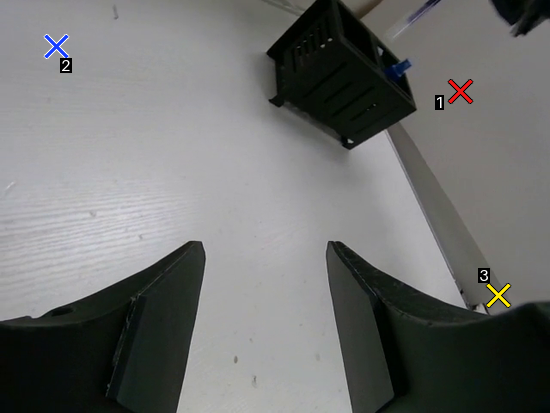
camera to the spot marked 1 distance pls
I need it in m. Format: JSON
{"value_m": 0.719}

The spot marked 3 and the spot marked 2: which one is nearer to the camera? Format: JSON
{"value": "spot marked 2"}

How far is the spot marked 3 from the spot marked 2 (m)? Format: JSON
{"value_m": 0.882}

